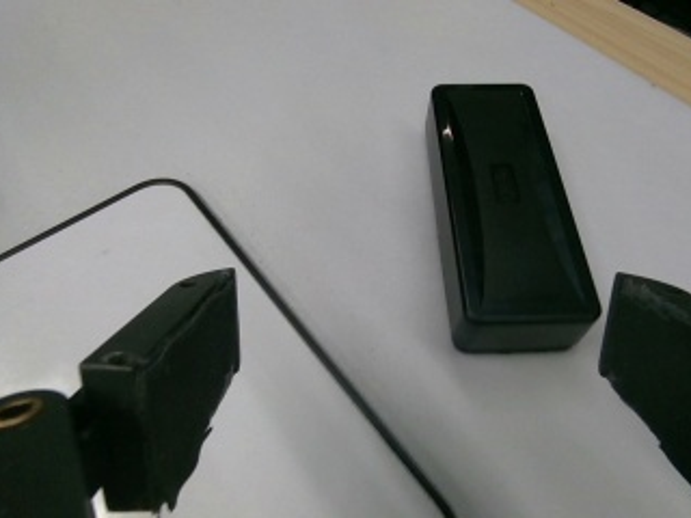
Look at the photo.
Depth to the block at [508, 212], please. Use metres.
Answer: Roughly 0.178 metres from the viewpoint.
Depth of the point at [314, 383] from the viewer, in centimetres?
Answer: It's 17.2 centimetres away.
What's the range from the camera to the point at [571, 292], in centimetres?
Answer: Estimated at 16.0 centimetres.
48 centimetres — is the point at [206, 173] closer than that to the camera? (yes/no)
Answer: Yes.
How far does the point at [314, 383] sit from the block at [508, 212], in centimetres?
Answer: Straight line: 9.8 centimetres.
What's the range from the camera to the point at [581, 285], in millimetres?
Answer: Around 161 millimetres.
